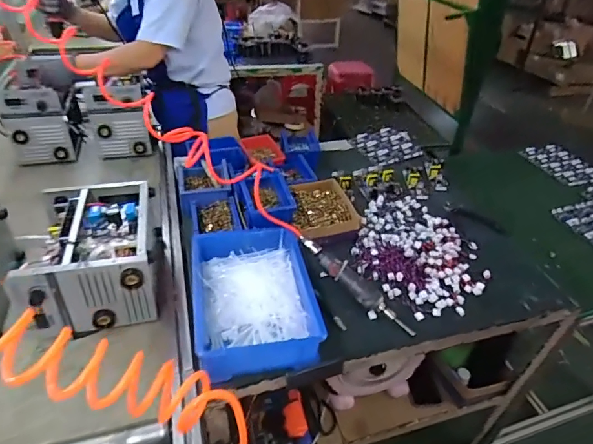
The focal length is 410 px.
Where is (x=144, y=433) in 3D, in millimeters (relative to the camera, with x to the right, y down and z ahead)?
(-233, 324, 627)

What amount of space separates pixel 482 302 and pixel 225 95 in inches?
39.54

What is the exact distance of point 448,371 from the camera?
3.463 ft

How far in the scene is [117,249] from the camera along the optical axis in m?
0.745

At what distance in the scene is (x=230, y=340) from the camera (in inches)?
28.11

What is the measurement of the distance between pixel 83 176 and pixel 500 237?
1196mm

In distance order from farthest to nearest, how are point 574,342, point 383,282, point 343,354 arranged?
1. point 574,342
2. point 383,282
3. point 343,354

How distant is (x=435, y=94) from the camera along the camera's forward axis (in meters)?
2.512

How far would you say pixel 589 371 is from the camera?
1780mm

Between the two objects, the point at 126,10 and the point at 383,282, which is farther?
the point at 126,10

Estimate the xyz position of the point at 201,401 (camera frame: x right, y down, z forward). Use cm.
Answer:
(-10.9, 20.6, 47.1)

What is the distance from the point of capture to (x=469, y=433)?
1303 millimetres

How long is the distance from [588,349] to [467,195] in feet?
3.885

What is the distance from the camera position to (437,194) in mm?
1126

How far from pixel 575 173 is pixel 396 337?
107.3cm

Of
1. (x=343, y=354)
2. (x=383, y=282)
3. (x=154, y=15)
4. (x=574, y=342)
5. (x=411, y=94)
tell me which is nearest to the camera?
(x=343, y=354)

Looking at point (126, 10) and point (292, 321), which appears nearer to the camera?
point (292, 321)

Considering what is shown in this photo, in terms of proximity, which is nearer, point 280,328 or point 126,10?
point 280,328

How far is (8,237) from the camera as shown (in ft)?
2.893

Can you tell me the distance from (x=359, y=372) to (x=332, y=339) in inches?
10.37

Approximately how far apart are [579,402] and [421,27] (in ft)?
6.910

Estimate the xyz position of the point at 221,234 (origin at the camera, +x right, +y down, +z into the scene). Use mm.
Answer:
(-156, 26, 855)

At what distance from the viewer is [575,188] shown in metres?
1.344
